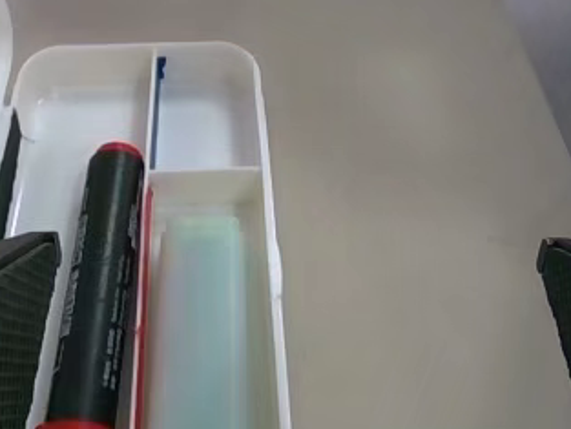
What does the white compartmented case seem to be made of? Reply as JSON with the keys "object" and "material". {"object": "white compartmented case", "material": "plastic"}
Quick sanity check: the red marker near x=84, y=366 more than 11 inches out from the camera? No
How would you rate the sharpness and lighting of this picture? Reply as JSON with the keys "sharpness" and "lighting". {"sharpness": "slightly soft", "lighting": "dim and fairly even"}
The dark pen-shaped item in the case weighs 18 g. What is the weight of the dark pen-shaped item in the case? It weighs 18 g.
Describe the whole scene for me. An open white case with several compartments sits on a plain greyish-beige surface. One compartment holds a dark marker with red ends, and another holds a pale, greenish, translucent-looking object. Dark textured gripper fingers show at the left and right edges.
